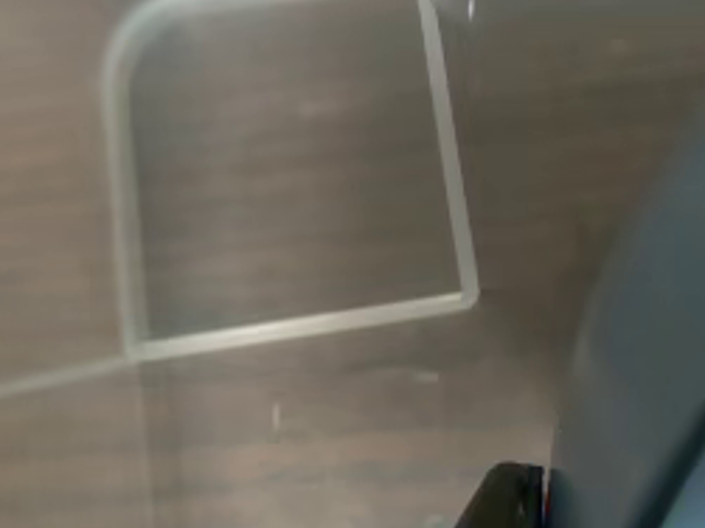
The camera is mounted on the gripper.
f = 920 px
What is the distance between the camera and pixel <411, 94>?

7.6 inches

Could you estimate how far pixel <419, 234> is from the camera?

7.5 inches

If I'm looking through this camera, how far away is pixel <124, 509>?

7.8 inches

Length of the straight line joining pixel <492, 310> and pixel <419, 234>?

0.9 inches

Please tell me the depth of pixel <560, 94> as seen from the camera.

7.4 inches

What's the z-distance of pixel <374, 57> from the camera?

7.6 inches

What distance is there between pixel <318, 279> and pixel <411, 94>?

1.7 inches

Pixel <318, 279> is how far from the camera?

7.6 inches

